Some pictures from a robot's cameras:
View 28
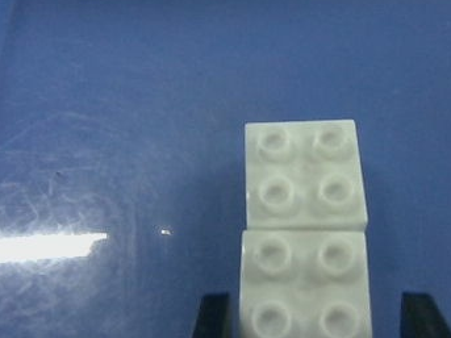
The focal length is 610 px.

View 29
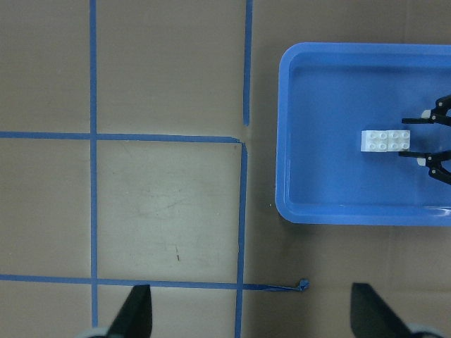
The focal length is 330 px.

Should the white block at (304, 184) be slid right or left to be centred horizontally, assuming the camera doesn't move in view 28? left
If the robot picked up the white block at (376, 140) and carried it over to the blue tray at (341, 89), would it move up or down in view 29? up
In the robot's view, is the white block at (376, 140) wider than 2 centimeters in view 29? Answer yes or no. Yes.
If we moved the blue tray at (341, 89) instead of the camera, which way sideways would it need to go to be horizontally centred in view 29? left
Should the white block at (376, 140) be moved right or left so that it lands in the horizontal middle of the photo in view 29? left
